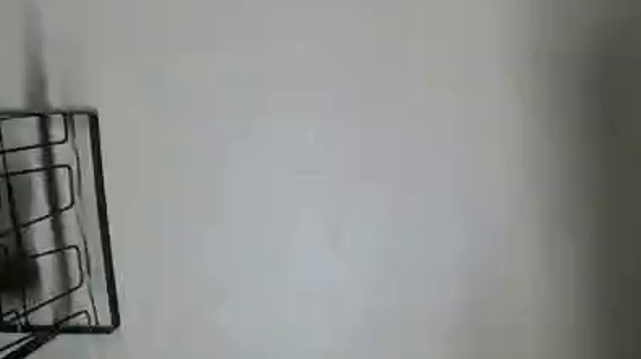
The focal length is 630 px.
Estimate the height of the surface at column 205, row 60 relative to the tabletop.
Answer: It's 0 in up.
